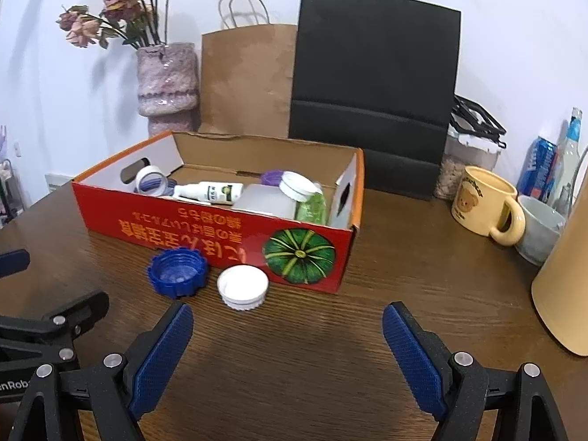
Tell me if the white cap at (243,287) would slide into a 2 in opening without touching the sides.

yep

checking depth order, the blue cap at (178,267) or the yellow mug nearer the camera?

the blue cap

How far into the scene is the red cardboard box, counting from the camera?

about 8.7 in

